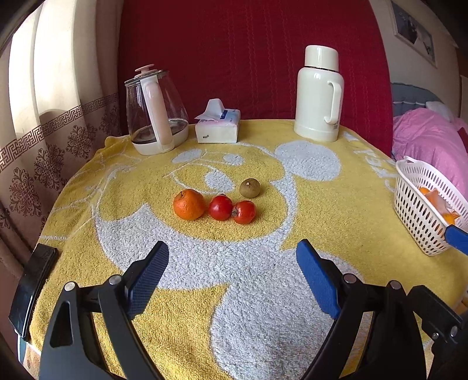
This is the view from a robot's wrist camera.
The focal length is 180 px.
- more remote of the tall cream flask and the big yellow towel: The tall cream flask
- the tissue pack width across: 9.3cm
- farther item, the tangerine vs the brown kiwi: The brown kiwi
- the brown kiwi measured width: 2.9cm
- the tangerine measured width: 3.8cm
